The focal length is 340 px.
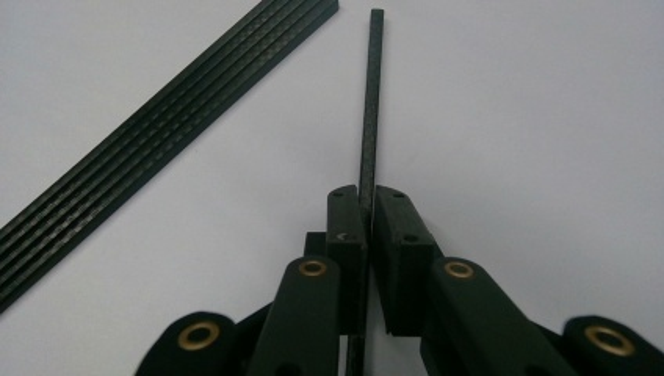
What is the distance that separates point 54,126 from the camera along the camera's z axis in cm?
14.8

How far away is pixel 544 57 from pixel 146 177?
170 mm

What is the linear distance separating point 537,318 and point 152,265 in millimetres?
126

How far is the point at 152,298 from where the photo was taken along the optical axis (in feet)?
0.37

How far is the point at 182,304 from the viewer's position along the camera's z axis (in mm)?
111

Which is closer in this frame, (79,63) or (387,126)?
(387,126)

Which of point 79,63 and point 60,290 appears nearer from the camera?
point 60,290

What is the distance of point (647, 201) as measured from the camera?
11.4 centimetres

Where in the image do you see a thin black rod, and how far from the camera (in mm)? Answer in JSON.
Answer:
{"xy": [370, 101], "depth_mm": 138}

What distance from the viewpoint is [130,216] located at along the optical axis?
0.415ft

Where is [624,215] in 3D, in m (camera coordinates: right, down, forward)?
(0.097, 0.009, 0.112)

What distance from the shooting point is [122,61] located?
162 millimetres

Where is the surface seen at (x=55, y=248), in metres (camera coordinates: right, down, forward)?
(-0.098, 0.021, 0.119)

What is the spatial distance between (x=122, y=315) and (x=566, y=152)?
0.539 feet

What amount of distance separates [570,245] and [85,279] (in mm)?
164

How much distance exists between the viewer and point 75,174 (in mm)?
132

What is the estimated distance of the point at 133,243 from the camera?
4.79 inches

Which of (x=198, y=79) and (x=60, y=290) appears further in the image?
(x=198, y=79)
